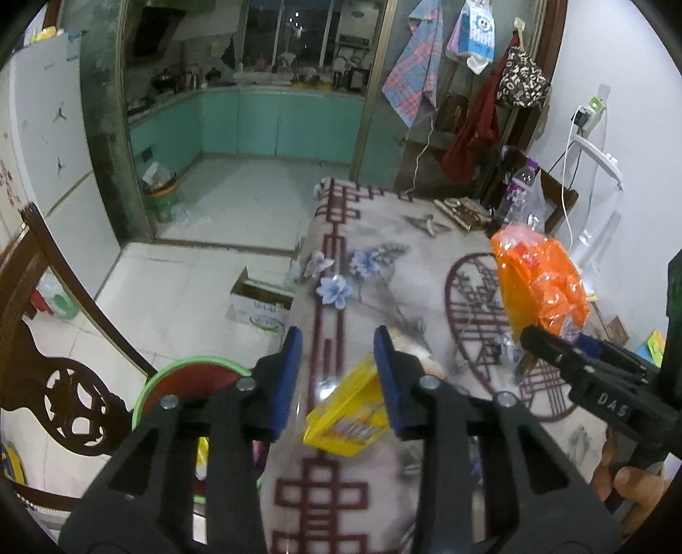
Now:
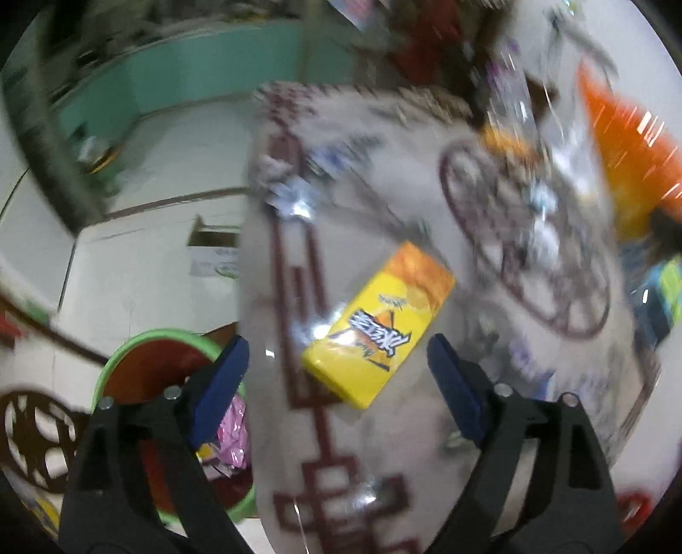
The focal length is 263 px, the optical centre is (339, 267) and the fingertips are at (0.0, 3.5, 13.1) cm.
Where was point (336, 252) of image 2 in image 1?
[355, 334]
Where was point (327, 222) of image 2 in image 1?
[352, 312]
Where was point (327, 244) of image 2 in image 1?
[350, 327]
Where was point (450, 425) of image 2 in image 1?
[409, 461]
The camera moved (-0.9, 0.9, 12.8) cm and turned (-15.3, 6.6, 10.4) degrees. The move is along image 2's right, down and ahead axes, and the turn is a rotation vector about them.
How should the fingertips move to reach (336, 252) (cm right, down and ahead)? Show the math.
Same point in image 1: (355, 334)
Lens distortion: small
Corrected for the turn = (355, 334) rotated by (15.3, -6.6, -10.4) degrees = (330, 261)
Disparity in y = 261 - 252 = 9 px, too small to triangulate
Depth by eye ≈ 25.6 cm
Right of the camera = (x - centre x) × depth / focal length = (336 - 339) × 25.6 / 263 = -0.3 cm
Down from the camera = (y - centre y) × depth / focal length = (252 - 267) × 25.6 / 263 = -1.5 cm
Offset = (right, down, depth) - fingertips = (-0.3, -1.5, 25.6) - (0.0, 3.5, 13.1) = (-0.3, -5.0, 12.5) cm
Would closing now pinch that exact spot? no
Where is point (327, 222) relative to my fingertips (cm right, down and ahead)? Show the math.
Same point in image 1: (352, 312)
Lens distortion: too large to triangulate
Depth by eye ≈ 27.4 cm
Right of the camera = (x - centre x) × depth / focal length = (327 - 339) × 27.4 / 263 = -1.3 cm
Down from the camera = (y - centre y) × depth / focal length = (222 - 267) × 27.4 / 263 = -4.7 cm
Offset = (right, down, depth) - fingertips = (-1.3, -4.7, 27.4) - (0.0, 3.5, 13.1) = (-1.3, -8.2, 14.3) cm
Would closing now pinch that exact spot? no
